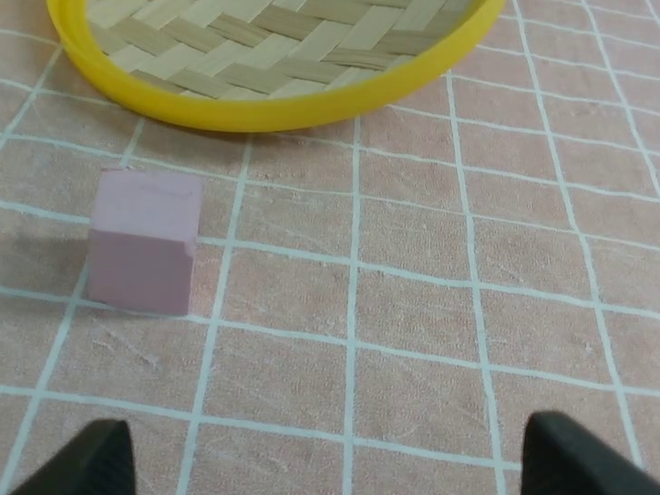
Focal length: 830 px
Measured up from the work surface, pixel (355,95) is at 0.03 m.
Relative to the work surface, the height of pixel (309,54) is 0.02 m.
